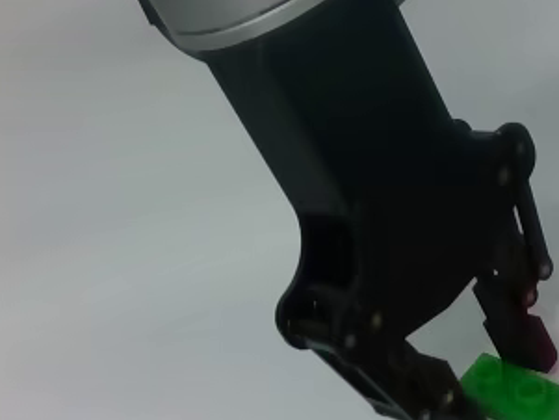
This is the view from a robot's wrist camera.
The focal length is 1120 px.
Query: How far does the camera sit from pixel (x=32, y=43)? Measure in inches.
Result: Roughly 24.0 inches from the viewpoint.
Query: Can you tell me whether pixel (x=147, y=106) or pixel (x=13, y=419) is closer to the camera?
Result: That's pixel (x=13, y=419).
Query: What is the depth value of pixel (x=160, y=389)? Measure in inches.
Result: Depth: 15.4 inches.
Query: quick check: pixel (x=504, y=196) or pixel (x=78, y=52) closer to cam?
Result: Pixel (x=504, y=196).
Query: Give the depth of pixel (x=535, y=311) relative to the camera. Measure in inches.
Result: Depth: 14.4 inches.
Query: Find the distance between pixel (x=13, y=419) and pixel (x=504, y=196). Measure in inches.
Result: Somewhere around 7.9 inches.
